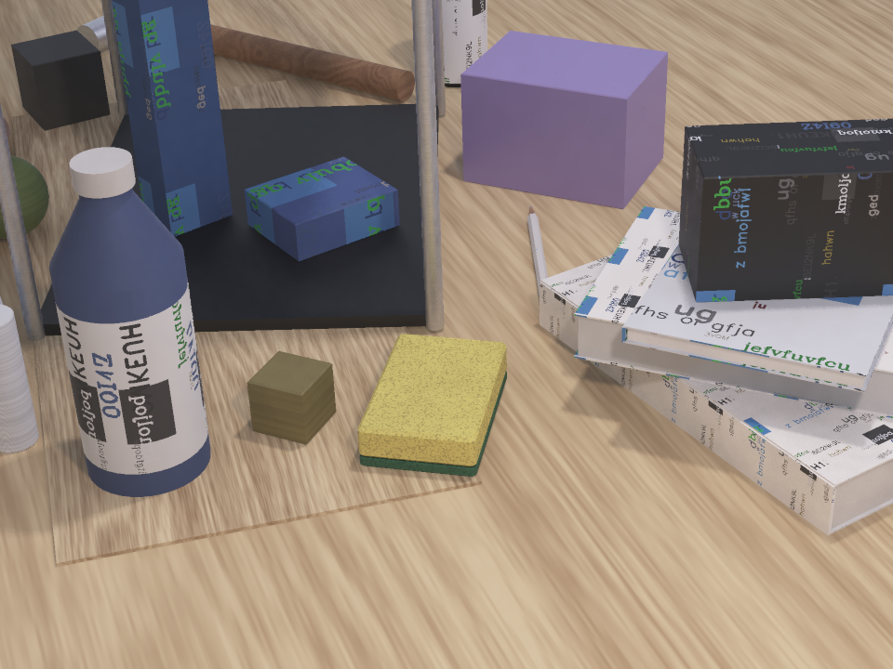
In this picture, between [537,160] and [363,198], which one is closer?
[363,198]

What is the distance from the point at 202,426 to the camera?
83.8 cm

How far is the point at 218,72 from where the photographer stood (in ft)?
4.360

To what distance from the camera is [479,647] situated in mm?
729

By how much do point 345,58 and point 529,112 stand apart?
249mm

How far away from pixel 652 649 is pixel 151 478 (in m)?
0.278

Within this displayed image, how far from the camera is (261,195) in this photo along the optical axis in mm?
1044

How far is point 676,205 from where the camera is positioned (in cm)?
109.6

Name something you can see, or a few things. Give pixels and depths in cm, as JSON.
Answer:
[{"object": "bottle", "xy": [128, 334], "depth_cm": 77.7}, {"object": "cube", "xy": [60, 80], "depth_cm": 121.9}]

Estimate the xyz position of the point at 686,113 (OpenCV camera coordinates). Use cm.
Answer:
(18.7, -17.2, 122.7)

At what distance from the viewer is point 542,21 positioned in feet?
4.608

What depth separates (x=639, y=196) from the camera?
43.70 inches

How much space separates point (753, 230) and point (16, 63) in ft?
2.212

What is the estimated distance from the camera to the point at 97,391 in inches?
31.38

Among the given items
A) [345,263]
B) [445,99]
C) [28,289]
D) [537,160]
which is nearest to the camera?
[28,289]

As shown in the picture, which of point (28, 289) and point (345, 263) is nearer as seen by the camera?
point (28, 289)

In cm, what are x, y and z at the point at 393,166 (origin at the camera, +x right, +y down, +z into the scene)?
(-3.9, -12.2, 113.9)

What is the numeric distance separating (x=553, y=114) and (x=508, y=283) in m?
0.140
